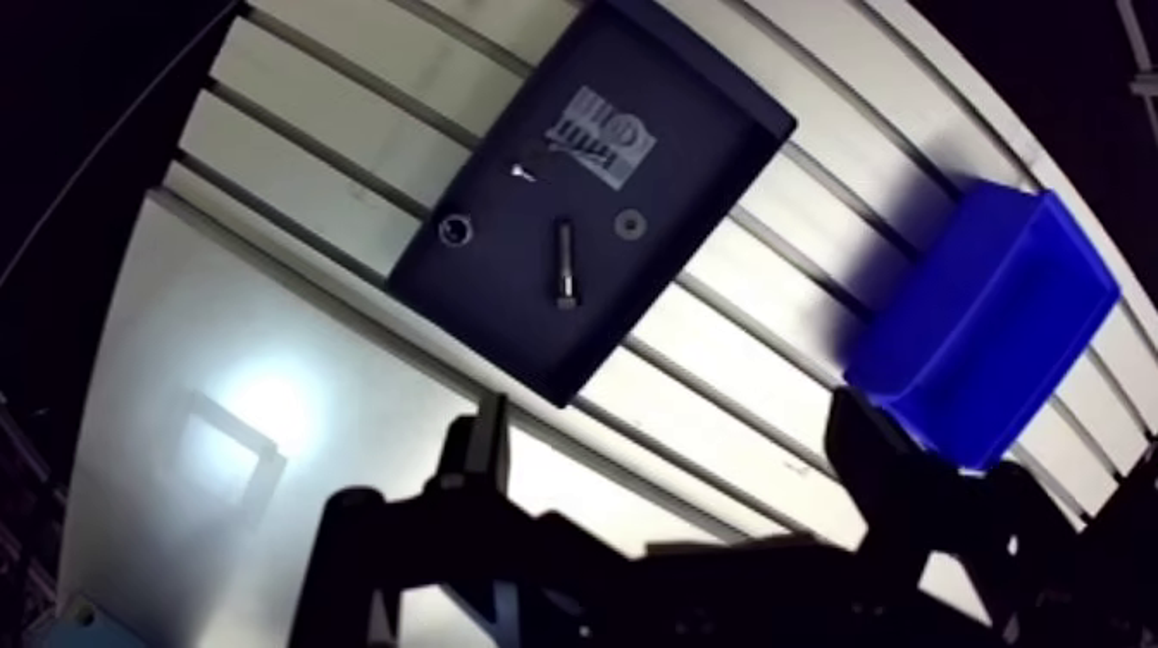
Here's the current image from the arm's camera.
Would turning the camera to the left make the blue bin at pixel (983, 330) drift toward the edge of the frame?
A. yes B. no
A

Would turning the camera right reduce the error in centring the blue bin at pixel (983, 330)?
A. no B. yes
B

